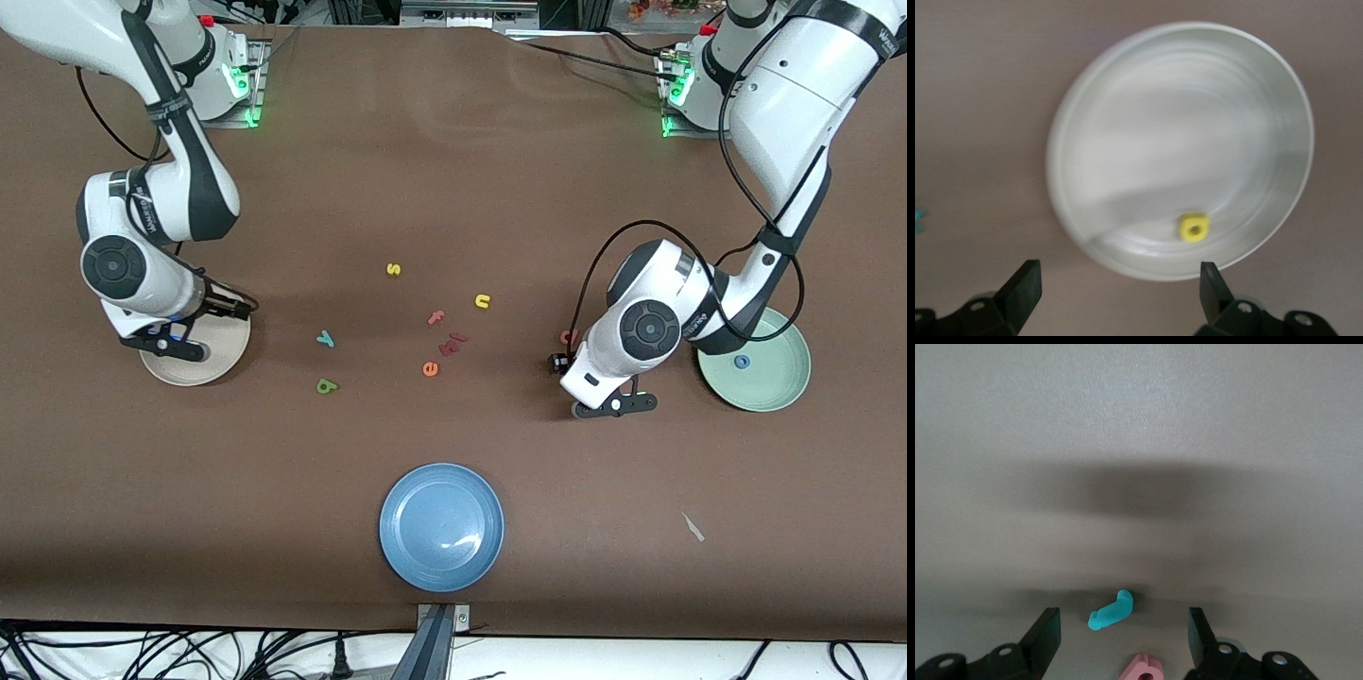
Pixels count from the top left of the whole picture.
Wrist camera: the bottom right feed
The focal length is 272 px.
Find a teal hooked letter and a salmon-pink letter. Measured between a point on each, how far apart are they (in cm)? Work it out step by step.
Teal hooked letter: pixel (1111, 610), depth ≈ 17.2 cm
Salmon-pink letter: pixel (1142, 667), depth ≈ 18.4 cm
Gap in the image plane ≈ 4.8 cm
Depth gap = 18.4 − 17.2 = 1.2 cm
Total distance = √(gap in the image plane² + depth gap²) = √(4.8² + 1.2²) = 4.9 cm
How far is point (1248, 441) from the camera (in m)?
0.152
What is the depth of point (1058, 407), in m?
0.147
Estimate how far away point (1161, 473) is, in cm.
15.7
